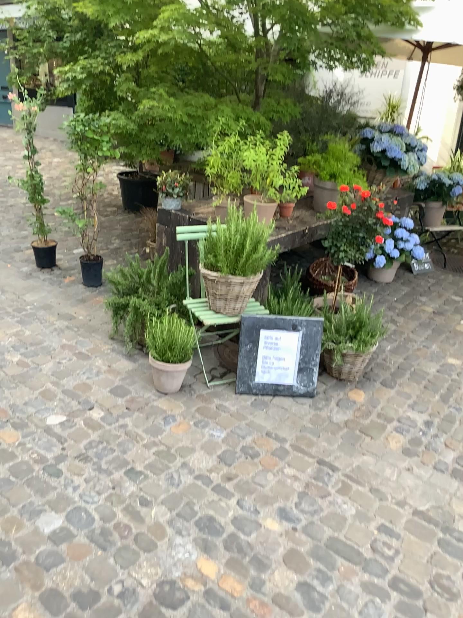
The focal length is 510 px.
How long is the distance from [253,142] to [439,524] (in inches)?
90.3

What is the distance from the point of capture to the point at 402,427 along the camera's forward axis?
265 cm

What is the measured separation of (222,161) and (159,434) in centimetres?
170

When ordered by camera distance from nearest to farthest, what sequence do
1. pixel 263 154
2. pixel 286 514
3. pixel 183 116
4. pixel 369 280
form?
pixel 286 514, pixel 263 154, pixel 183 116, pixel 369 280

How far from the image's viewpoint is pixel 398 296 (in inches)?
171

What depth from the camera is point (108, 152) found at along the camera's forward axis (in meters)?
3.86

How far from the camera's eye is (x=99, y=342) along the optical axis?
313 centimetres

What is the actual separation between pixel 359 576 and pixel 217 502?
0.58 m

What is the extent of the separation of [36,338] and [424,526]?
7.64 feet

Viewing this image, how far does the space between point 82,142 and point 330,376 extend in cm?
247

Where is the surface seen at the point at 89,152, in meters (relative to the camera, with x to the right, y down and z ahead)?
(-1.04, -1.11, 3.78)

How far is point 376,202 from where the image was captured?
118 inches

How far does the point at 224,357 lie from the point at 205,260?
0.64 metres

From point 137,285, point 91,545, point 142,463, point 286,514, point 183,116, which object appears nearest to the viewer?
point 91,545

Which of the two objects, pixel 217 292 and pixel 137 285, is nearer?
pixel 217 292

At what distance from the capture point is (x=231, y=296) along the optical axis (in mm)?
2785

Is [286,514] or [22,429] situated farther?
[22,429]

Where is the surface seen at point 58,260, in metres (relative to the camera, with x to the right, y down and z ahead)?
(-1.53, -0.37, 4.55)

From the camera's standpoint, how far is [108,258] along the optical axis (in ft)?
15.1

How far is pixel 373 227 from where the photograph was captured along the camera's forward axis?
3049 millimetres

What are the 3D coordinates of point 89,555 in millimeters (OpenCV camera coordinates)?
(-481, 860, 1745)

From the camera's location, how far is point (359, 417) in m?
2.70

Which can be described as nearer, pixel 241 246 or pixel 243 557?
pixel 243 557
